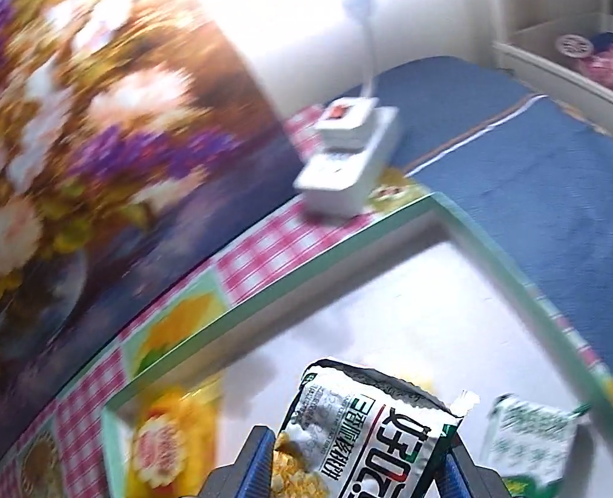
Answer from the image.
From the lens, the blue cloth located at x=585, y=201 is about 217 mm away.
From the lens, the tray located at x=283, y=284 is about 237 mm away.
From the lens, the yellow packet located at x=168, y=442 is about 185 mm away.
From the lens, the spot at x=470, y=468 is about 74 mm away.
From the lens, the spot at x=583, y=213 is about 213 mm away.
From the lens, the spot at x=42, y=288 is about 280 mm away.
